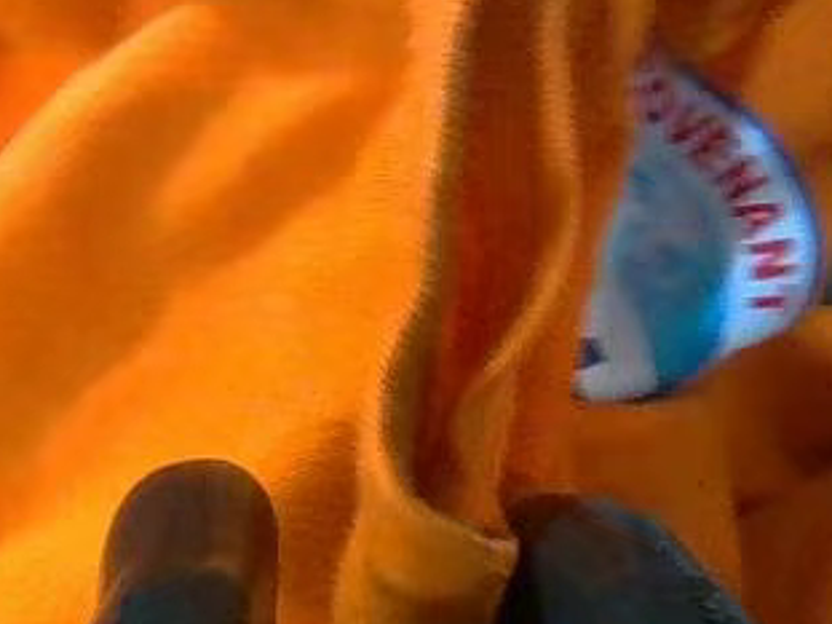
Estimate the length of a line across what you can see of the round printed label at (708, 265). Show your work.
Real span: about 3.9 cm
Edge pixels: (685, 381), (741, 108)
Apparent span = sqrt((741 - 685)^2 + (381 - 108)^2) = 279 px
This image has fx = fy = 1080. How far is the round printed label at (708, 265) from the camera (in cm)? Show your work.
Distance from the camera = focal length * real span / apparent span = 1080 * 3.9 / 279 = 15.1 cm
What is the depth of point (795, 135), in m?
0.145
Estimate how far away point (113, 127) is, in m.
0.123
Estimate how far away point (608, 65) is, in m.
0.100
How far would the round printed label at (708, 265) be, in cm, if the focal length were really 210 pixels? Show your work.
Distance from the camera = focal length * real span / apparent span = 210 * 3.9 / 279 = 2.9 cm
